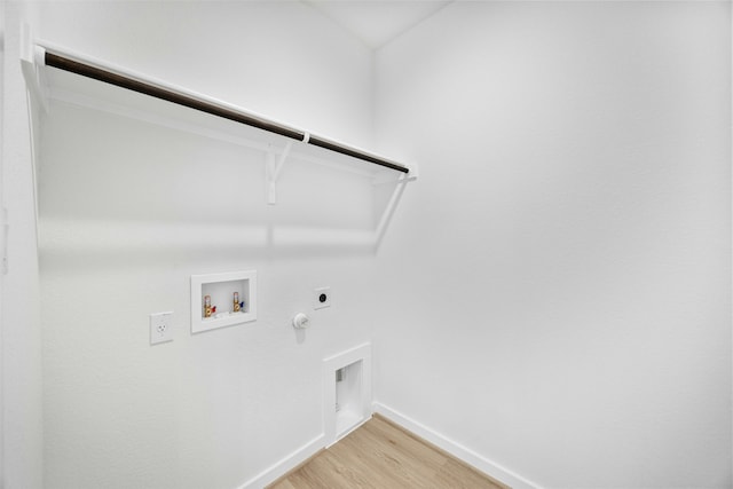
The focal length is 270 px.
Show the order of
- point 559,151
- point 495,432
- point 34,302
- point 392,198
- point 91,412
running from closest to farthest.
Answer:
point 34,302 → point 91,412 → point 559,151 → point 495,432 → point 392,198

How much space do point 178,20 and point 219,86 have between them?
0.25 meters

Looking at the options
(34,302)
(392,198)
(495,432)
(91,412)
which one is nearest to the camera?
(34,302)

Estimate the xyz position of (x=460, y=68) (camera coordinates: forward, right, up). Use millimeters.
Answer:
(1498, 521, 973)

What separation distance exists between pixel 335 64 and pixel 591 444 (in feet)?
7.58

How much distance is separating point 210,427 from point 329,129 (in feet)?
5.28

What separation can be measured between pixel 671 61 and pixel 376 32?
149 cm

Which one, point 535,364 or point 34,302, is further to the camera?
point 535,364

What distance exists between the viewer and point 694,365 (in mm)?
933

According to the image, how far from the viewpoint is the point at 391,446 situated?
160 centimetres

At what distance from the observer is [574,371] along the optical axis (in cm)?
117

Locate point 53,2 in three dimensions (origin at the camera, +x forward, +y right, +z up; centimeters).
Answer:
(84, -97, 74)

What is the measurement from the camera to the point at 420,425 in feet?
5.48

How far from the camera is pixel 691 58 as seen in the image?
3.02 feet

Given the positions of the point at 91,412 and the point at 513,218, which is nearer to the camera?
the point at 91,412

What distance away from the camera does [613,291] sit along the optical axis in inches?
42.0

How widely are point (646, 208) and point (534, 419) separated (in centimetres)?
102

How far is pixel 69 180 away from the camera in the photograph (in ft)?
2.81

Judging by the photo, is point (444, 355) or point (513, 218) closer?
point (513, 218)

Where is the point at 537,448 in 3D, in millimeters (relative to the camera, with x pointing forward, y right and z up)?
(1264, 797, -948)

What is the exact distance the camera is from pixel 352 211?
1.74m

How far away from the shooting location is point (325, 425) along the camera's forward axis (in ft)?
5.20

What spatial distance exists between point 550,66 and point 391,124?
0.89 meters
